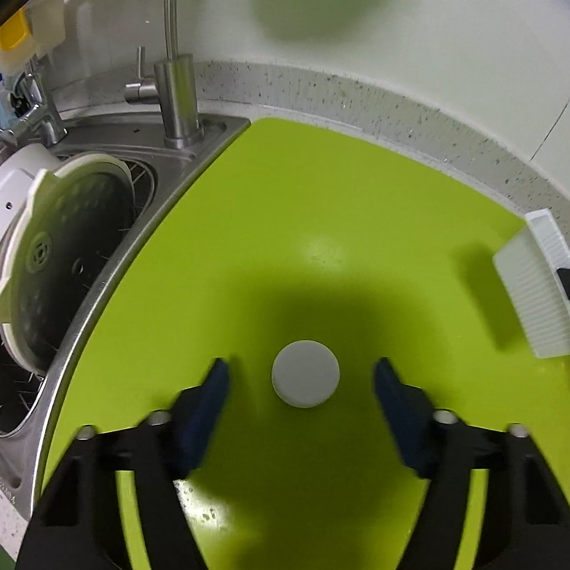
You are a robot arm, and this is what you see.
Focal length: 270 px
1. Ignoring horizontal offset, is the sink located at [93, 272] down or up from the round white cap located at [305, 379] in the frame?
up
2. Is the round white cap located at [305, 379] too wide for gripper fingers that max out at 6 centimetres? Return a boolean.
false
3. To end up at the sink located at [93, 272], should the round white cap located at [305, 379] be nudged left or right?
left
